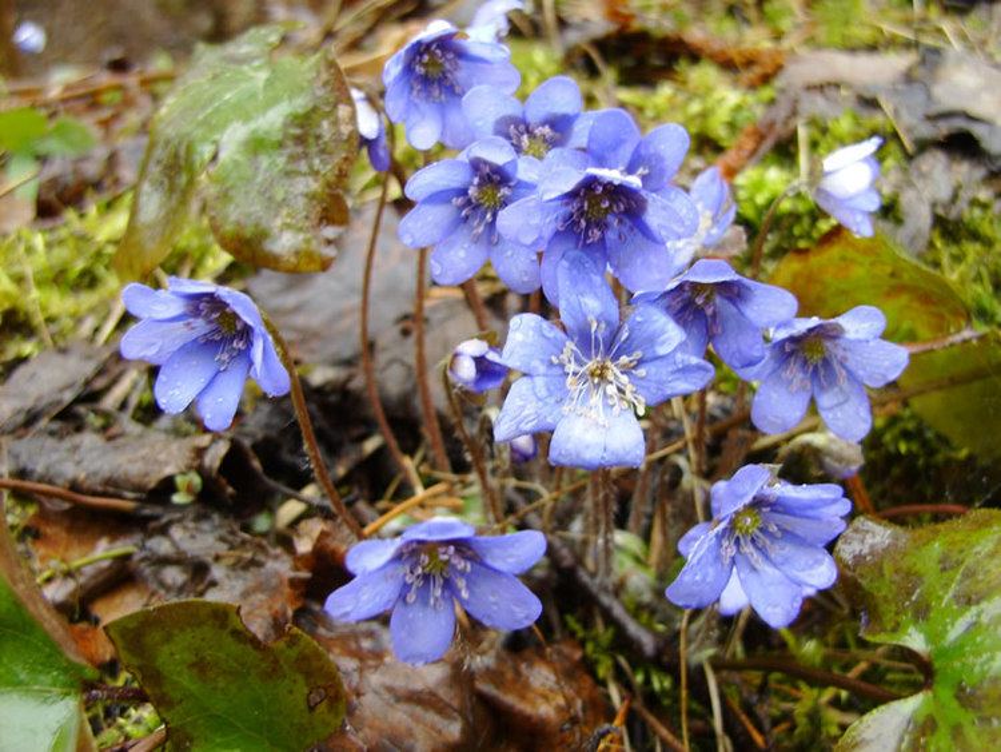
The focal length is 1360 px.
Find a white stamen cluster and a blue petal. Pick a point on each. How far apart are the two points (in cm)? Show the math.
White stamen cluster: at (601, 378), depth ≈ 18.2 cm
Blue petal: at (598, 441), depth ≈ 17.2 cm
Difference across the image ≈ 0.8 cm
Depth difference = 18.2 − 17.2 = 1.0 cm
Straight-line distance = √(difference across the image² + depth difference²) = √(0.8² + 1.0²) = 1.3 cm
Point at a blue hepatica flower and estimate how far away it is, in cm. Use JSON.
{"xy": [593, 373], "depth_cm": 18.2}
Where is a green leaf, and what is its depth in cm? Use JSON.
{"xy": [248, 158], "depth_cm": 20.6}
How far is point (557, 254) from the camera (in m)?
0.183
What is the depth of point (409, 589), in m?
0.181
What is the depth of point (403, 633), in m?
0.181
